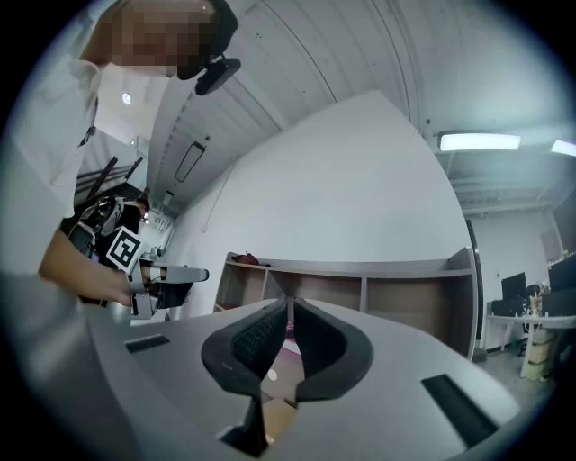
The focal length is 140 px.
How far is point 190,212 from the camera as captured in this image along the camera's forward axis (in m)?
2.505

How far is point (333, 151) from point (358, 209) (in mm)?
442

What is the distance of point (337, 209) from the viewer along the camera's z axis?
21.75 inches

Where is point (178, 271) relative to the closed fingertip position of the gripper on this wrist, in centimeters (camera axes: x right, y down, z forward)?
(-19.0, 2.1, 8.8)

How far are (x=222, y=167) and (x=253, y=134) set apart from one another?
893 mm

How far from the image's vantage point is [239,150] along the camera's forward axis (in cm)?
176.6

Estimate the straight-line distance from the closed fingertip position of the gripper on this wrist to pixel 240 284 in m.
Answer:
0.660

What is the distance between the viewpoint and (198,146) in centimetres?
136.8

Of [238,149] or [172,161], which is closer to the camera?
[238,149]

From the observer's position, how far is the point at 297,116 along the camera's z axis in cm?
122.8

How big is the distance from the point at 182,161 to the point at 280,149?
1568 mm

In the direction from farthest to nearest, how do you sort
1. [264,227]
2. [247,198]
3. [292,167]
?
[247,198]
[292,167]
[264,227]

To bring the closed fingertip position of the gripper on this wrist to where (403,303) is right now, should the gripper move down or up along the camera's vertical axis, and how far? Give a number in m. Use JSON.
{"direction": "down", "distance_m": 0.155}

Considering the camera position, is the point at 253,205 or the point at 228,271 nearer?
the point at 228,271

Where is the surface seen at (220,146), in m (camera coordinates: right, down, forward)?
(-1.046, -1.246, 1.706)

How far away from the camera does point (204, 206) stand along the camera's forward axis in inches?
73.67

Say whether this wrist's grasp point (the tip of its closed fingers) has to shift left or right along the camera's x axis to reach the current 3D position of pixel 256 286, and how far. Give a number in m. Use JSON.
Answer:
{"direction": "left", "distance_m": 0.156}

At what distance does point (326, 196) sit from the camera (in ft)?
2.011

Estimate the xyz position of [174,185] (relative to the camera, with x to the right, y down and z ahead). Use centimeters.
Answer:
(-273.2, -105.6, 253.8)

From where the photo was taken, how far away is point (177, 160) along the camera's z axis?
6.376ft

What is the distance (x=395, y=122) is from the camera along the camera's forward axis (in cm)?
53.7

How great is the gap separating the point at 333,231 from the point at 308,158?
0.576m

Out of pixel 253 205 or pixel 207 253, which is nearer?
pixel 253 205

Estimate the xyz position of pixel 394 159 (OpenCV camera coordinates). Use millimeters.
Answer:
(461, -310, 473)

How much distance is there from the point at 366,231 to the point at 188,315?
148.5 centimetres

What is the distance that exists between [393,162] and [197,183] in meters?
3.177

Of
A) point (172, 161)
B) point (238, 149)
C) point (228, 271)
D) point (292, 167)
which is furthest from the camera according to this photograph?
point (172, 161)
